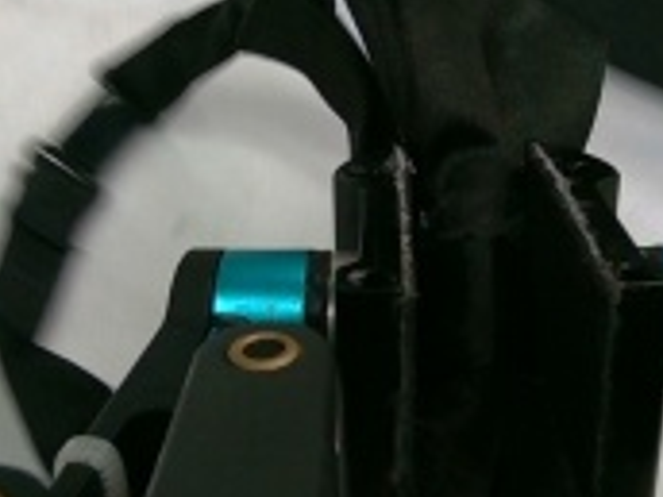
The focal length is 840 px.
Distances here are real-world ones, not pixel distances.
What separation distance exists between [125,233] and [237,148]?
1.15 inches

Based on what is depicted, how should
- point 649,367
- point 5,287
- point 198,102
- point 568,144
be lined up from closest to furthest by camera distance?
point 649,367, point 568,144, point 5,287, point 198,102

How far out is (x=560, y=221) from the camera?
83 mm

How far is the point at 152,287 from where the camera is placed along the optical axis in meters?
0.153

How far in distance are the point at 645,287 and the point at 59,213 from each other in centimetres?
11.9

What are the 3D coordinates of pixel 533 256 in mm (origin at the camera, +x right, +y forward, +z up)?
(22, 91, -1)

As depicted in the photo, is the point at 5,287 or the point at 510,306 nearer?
the point at 510,306

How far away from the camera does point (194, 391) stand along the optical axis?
0.064 metres

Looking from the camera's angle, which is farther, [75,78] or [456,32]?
[75,78]

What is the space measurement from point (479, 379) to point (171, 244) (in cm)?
8.4

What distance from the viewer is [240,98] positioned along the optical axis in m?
0.181

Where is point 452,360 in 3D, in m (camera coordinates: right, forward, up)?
(0.013, 0.089, -0.012)

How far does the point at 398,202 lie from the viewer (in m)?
0.087

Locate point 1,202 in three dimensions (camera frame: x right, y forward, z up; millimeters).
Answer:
(-62, 162, 9)

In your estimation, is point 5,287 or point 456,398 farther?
point 5,287

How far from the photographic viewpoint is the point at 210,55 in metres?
0.167

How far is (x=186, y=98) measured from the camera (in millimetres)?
179

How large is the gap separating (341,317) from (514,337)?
0.025 m

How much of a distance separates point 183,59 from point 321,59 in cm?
6.6

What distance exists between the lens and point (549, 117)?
0.103 m

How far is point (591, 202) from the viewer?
0.083m

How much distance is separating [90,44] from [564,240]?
0.453 ft

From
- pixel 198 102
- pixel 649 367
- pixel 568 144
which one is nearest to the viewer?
pixel 649 367
